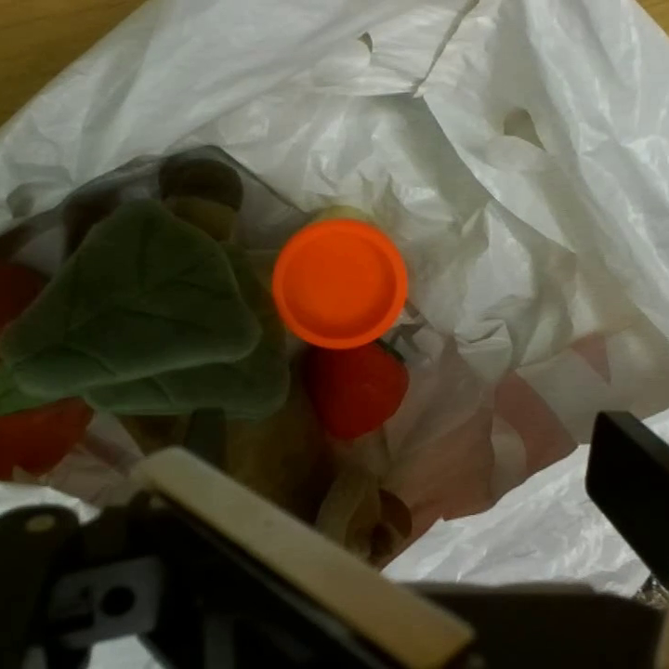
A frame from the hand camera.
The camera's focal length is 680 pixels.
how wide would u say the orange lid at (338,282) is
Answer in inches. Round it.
roughly 2 inches
